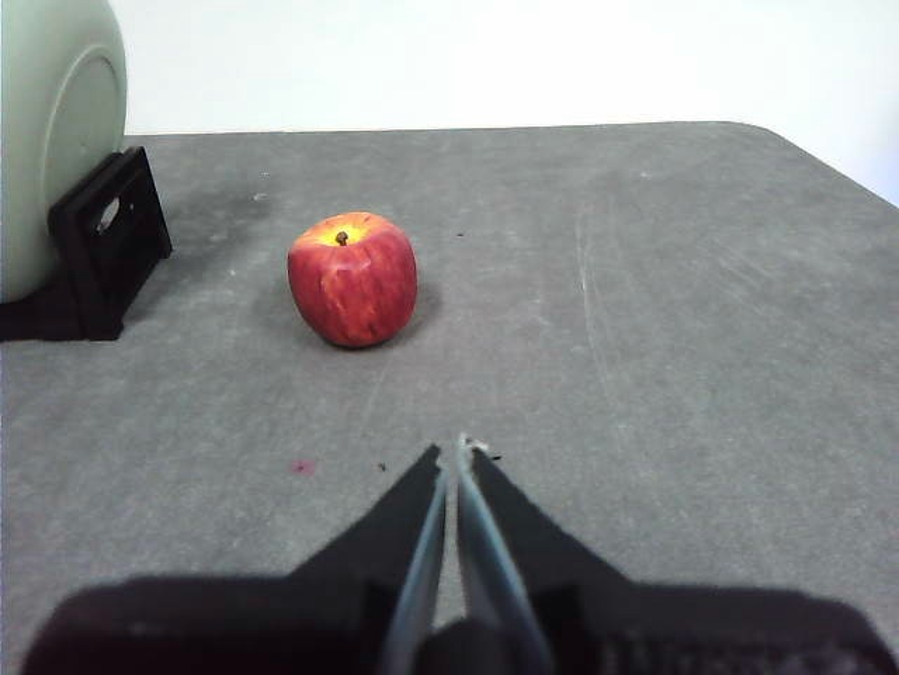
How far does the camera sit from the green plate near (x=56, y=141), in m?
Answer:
approximately 0.326 meters
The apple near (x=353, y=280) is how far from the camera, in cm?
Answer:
approximately 33.4 centimeters
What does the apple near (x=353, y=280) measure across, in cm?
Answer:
approximately 7.1 centimeters
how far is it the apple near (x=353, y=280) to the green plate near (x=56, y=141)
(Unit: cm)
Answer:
approximately 16.7 centimeters
